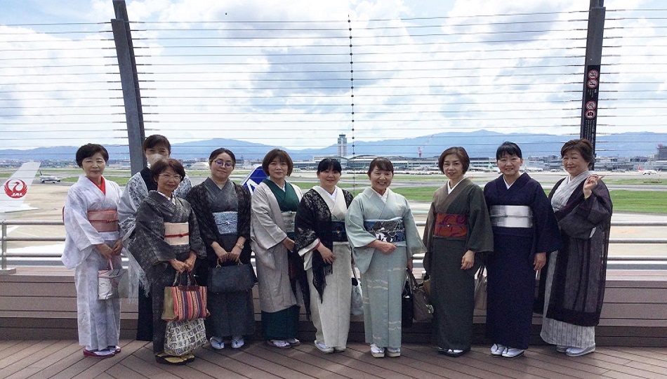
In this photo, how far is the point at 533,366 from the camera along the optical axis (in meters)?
3.57

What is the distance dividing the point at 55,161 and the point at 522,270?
4.49 metres

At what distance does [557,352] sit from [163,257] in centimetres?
293

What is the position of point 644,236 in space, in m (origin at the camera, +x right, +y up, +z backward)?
(8.81, -1.32, -14.69)

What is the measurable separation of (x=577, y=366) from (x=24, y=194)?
17748mm

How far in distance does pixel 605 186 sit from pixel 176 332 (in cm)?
317

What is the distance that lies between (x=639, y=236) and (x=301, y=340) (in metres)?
13.4

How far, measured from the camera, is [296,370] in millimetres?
3504

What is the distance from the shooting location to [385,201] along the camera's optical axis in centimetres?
377

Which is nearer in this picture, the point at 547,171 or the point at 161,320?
the point at 161,320

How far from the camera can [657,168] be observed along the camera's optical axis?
7.40m

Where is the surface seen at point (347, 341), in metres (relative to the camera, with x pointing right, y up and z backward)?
(0.12, -1.22, -4.15)

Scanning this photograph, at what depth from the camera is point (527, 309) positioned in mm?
3709

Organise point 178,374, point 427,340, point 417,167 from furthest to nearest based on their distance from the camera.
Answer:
point 417,167, point 427,340, point 178,374

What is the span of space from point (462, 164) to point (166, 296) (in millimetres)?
2272

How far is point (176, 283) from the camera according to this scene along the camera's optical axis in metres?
3.63

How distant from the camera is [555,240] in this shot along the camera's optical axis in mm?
3611

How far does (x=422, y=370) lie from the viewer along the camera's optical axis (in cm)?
349

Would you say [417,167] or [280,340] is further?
[417,167]

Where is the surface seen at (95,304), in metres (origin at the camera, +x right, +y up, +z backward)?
(-1.72, -0.83, -3.74)

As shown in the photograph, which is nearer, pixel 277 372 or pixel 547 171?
pixel 277 372

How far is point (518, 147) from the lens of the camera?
372 cm

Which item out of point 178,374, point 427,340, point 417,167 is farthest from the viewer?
point 417,167
